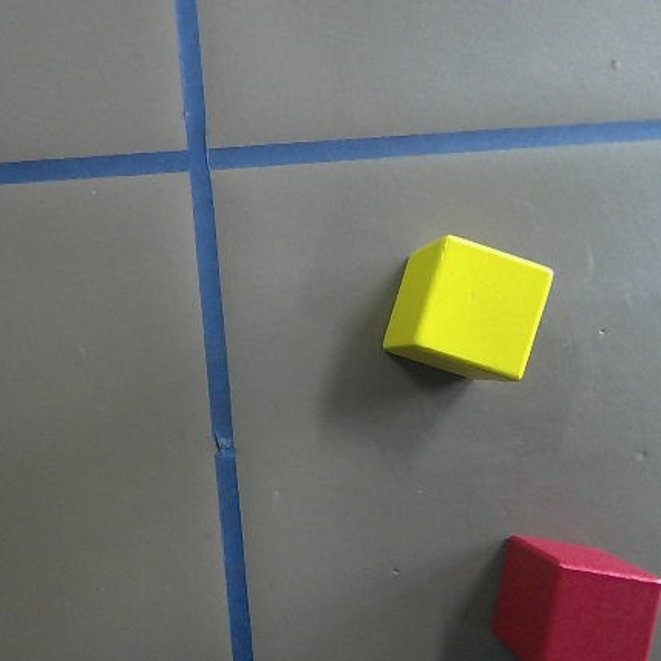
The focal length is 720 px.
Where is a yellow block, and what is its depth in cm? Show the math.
Pixel: (473, 300)
Edge pixels: (400, 287), (537, 330)
Apparent size = √((537 - 400)² + (330 - 287)²) = 144 px
Real size ≈ 6.7 cm
Distance from the camera = focal length × real size / apparent size = 720 × 6.7 / 144 = 33.5 cm
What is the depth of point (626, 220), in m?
0.375
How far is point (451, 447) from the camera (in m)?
0.364
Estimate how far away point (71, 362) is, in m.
0.352
